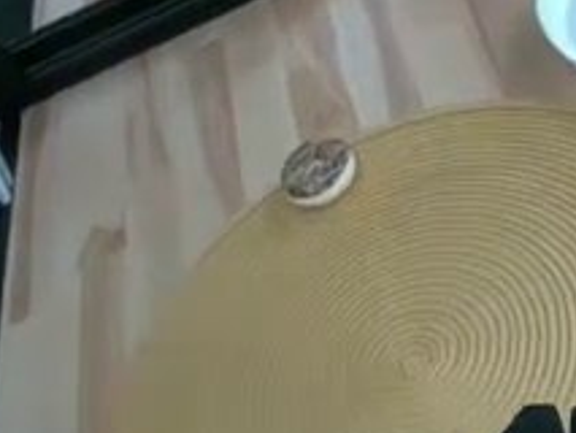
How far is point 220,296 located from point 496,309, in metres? 0.181 metres
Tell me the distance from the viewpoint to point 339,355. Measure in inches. 19.0 inches
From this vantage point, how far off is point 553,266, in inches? 17.7 inches
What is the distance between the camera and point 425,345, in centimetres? 45.8 centimetres
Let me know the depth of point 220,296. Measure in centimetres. 55.7 centimetres
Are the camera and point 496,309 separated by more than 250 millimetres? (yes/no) Yes
